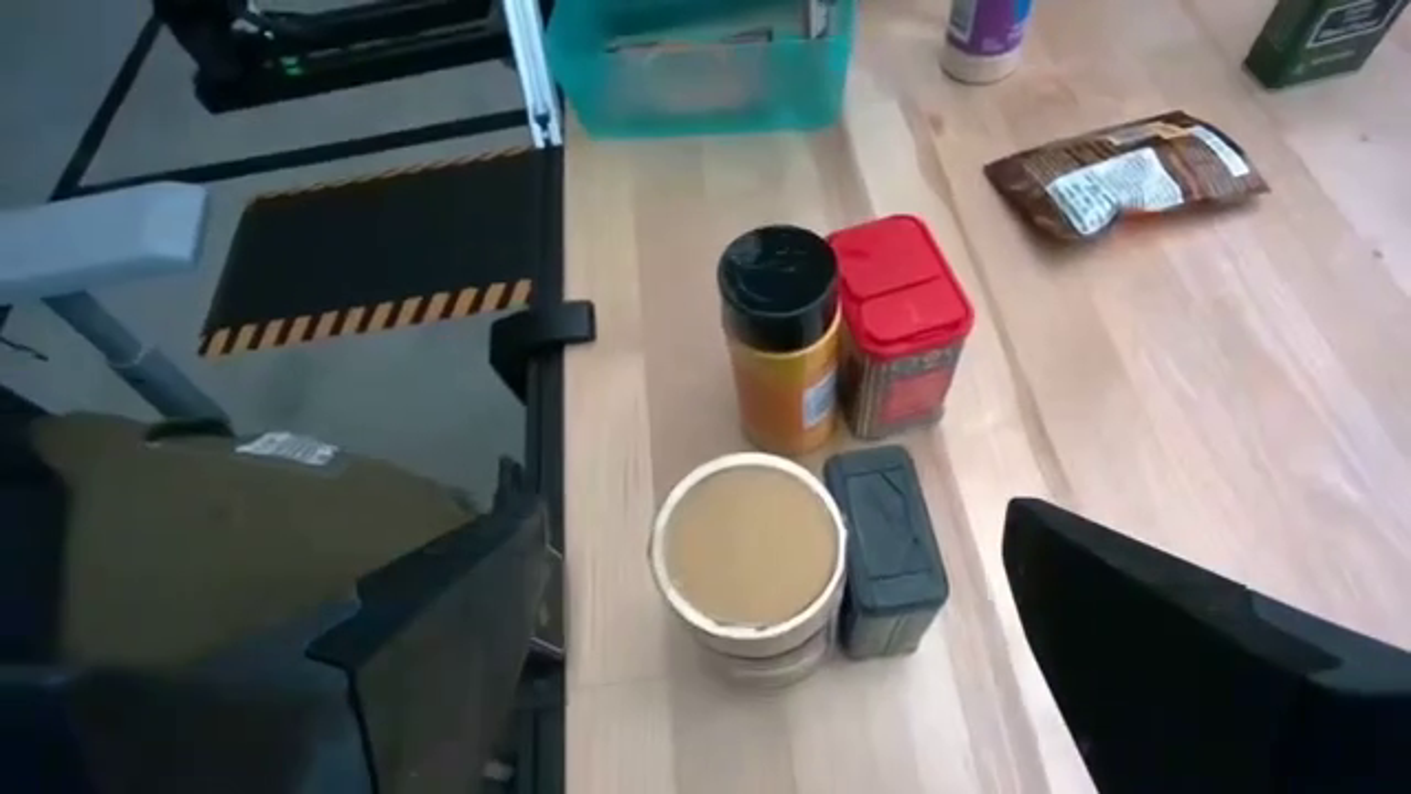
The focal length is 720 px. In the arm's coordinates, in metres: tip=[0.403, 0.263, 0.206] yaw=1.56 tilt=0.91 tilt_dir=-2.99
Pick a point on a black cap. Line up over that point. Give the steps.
Black cap: pixel (777, 331)
Going straight down, the gripper lands at: (847, 707)
Offset right in the picture ≈ -0.009 m
Offset up in the picture ≈ 0.113 m
Picture right, in the arm's axes = (cos(yaw), sin(yaw)) = (cos(1.56), sin(1.56)) = (0.011, 1.000)
Picture up, in the arm's axes = (-sin(yaw), cos(yaw)) = (-1.000, 0.011)
Move = offset right × picture right + offset up × picture up = -0.009 × (0.011, 1.000) + 0.113 × (-1.000, 0.011) = (-0.113, -0.008) m
Goal = tip + move = (0.403, 0.263) + (-0.113, -0.008) = (0.290, 0.255) m
Distance to move = √((-0.113)² + (-0.008)²) = 0.113 m
Lined up already (within 0.02 m)? 0.113 ≥ 0.02, so no
